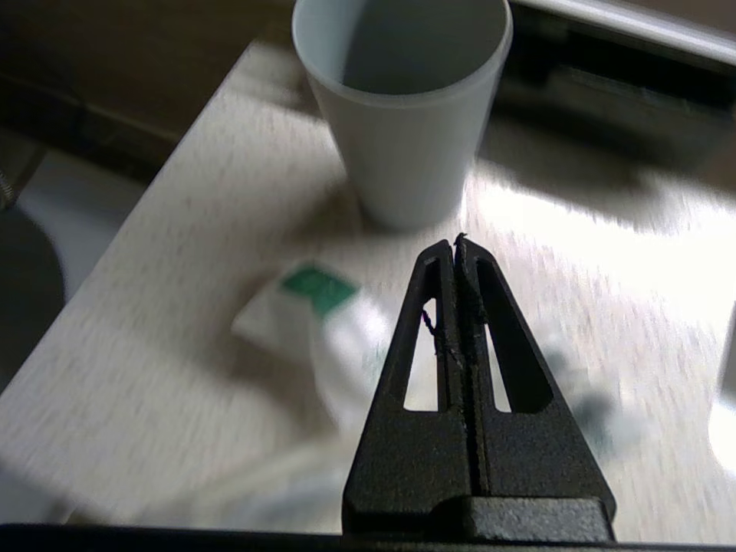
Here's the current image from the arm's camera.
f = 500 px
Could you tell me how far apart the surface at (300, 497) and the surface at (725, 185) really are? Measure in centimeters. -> 26.5 cm.
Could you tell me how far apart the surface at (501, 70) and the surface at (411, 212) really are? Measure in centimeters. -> 8.7 cm.
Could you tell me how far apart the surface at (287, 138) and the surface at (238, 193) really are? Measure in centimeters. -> 4.3 cm.
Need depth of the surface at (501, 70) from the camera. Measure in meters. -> 0.251 m.
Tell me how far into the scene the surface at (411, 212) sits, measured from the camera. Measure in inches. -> 9.6 in.
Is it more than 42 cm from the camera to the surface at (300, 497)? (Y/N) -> N.
